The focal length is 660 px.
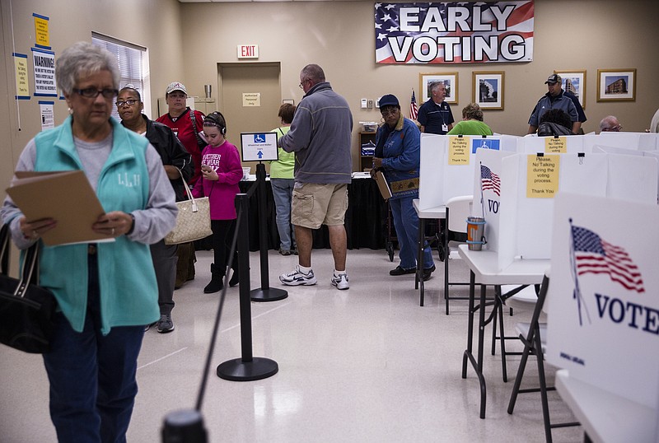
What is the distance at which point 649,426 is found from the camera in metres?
1.55

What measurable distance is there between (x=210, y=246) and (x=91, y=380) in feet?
17.4

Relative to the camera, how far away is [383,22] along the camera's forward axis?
9961 mm

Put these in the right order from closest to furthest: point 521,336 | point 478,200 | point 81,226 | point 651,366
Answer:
1. point 651,366
2. point 81,226
3. point 521,336
4. point 478,200

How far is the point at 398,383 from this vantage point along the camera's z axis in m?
3.48

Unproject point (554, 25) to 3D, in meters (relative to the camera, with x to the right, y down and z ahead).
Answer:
(3.41, -2.96, 10.05)

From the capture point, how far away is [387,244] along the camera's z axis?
679 cm

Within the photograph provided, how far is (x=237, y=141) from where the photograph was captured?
33.8ft

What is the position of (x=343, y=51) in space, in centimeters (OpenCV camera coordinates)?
(22, -258, 1008)

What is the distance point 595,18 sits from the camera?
10.0 metres

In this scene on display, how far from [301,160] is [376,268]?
1.51 m

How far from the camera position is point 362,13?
10.0m

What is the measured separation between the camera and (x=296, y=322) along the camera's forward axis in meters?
4.56

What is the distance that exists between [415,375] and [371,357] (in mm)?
359

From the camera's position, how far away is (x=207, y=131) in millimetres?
5238

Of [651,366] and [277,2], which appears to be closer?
[651,366]

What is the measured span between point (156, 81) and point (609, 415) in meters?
7.80

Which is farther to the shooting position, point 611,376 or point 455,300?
point 455,300

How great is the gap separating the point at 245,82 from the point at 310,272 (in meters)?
5.49

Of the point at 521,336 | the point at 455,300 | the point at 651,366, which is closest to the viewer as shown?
the point at 651,366

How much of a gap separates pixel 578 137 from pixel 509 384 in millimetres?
2179

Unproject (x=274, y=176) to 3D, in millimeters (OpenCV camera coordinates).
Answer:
(-564, -463, 6840)

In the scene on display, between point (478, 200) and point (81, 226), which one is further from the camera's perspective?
point (478, 200)
